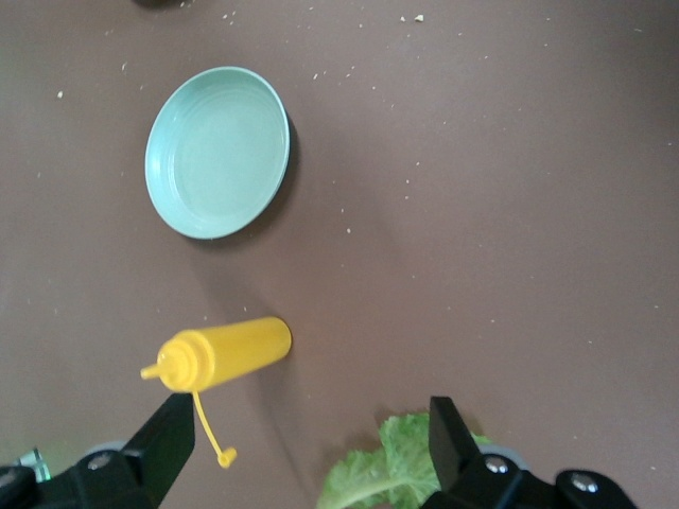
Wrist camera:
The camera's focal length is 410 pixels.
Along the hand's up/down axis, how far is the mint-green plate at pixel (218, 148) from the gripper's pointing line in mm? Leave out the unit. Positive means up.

149

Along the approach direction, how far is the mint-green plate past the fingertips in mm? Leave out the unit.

346

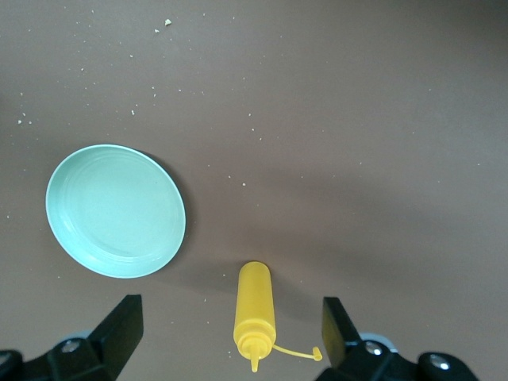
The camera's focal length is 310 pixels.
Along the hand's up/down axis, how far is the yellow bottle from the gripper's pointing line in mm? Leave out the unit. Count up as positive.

-114

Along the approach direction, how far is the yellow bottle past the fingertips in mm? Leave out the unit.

155

